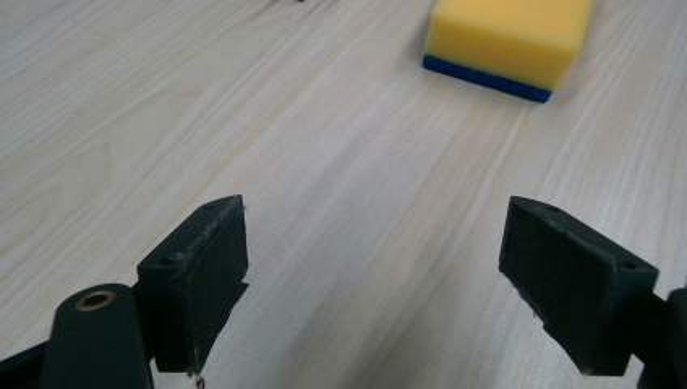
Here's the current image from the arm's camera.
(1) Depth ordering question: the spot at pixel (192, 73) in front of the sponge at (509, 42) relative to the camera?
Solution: No.
